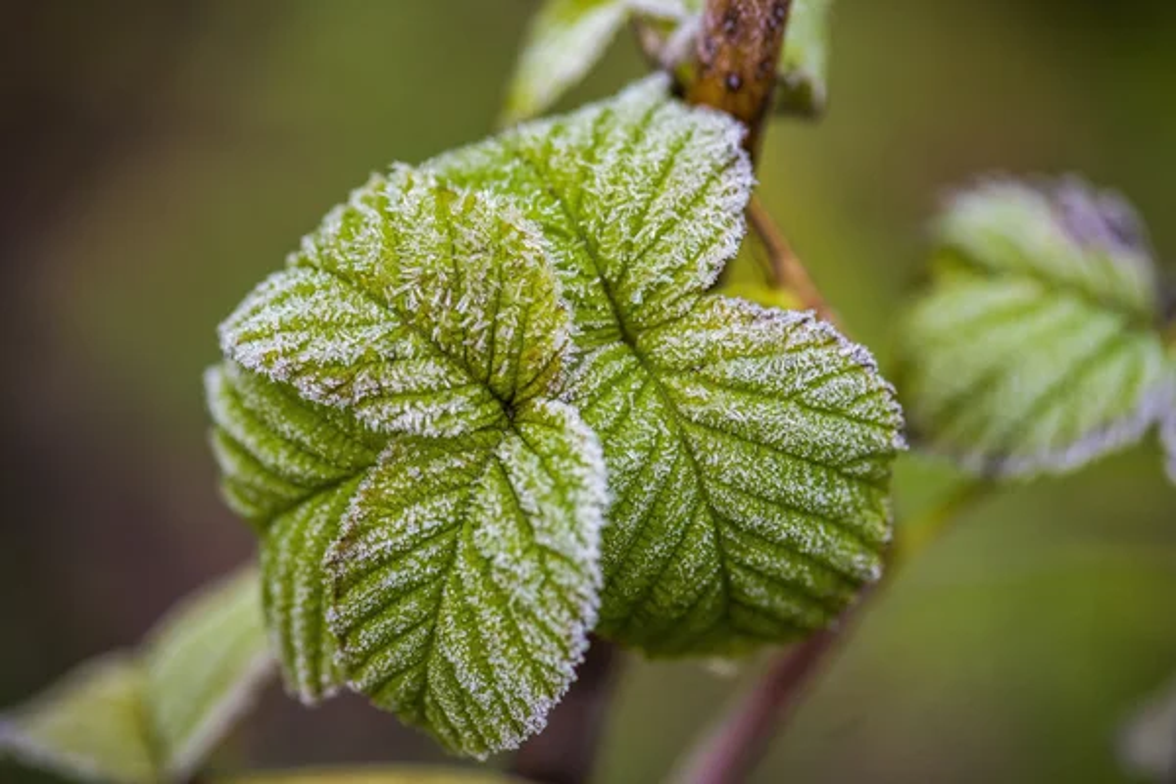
Query: Let me know the depth of the background leaf located at (696,385). (Unit: cm) Digits only.
Result: 15.3
Query: Depth reading at pixel (420,202)? (Unit: cm) Digits only.
Result: 15.3
Query: is pixel (506,639) nearer to camera compared to pixel (279,610)
Result: yes
Query: Straight-line distance, pixel (420,202) to the background leaf located at (696,385)? (Unit: cm) Digits only.
Result: 2.9
Query: How far from the camera would you say pixel (453,247) is? (Unit: cm) Digits only.
Result: 15.1
Query: Say how far pixel (279,610) is from pixel (453,247). (Unit: cm) Digits only.
Result: 4.2
